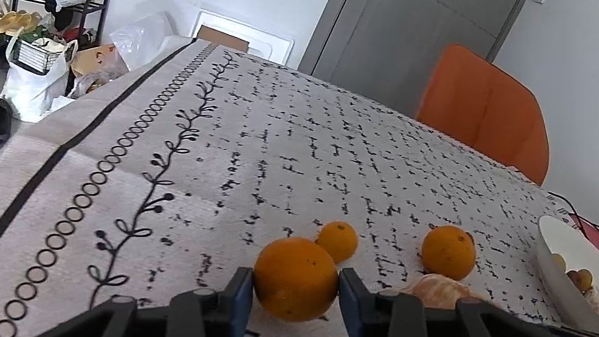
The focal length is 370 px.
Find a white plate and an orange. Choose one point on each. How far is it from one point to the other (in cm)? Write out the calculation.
White plate: at (558, 237), depth ≈ 37.2 cm
Orange: at (294, 273), depth ≈ 13.8 cm
Offset in the image plane ≈ 32.0 cm
Depth offset = 37.2 − 13.8 = 23.4 cm
Distance = √(offset in the image plane² + depth offset²) = √(32.0² + 23.4²) = 39.6 cm
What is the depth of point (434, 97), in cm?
73.4
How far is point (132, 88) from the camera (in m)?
0.295
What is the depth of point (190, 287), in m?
0.165
